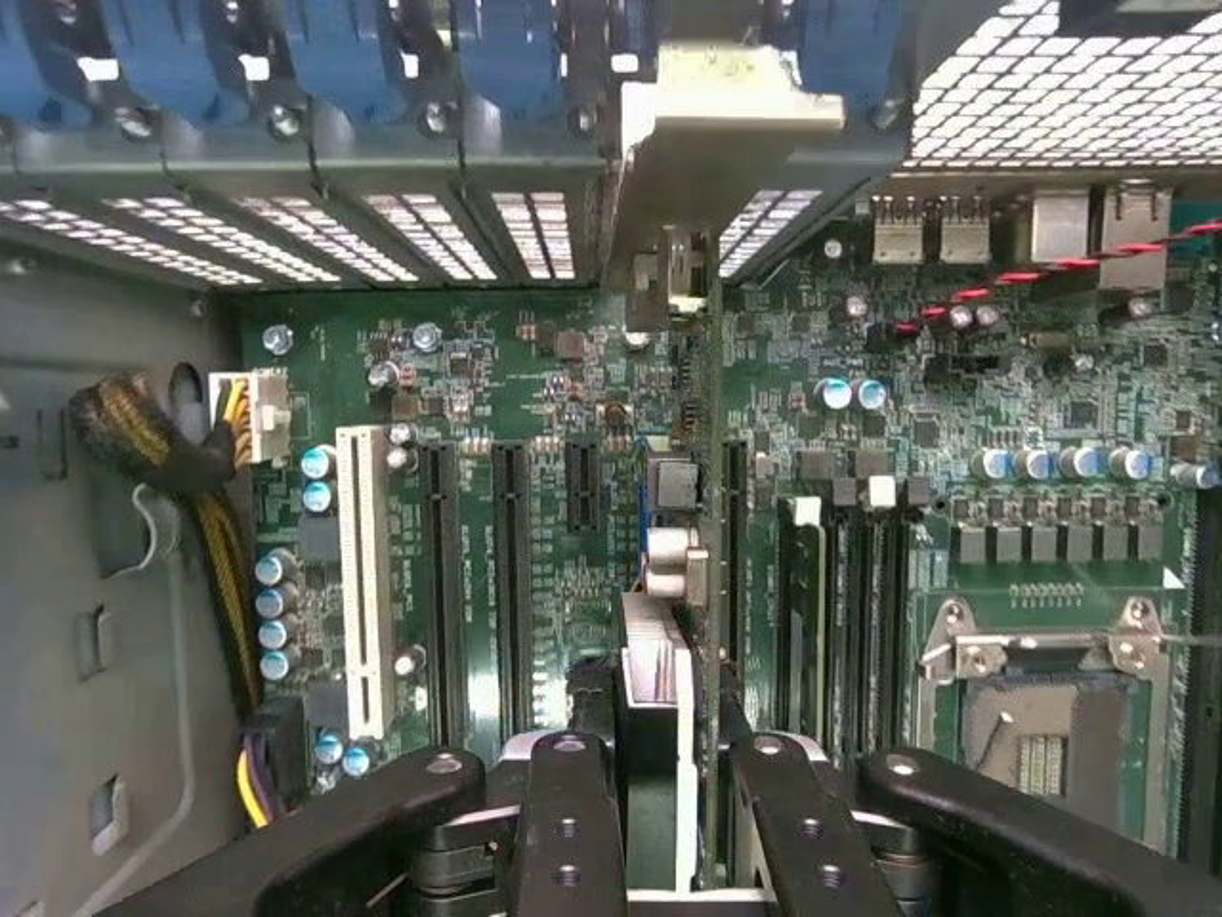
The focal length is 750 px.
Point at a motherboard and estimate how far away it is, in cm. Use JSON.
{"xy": [957, 491], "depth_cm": 21.8}
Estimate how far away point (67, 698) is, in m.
0.151
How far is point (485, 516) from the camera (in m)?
0.216
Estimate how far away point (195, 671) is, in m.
0.198
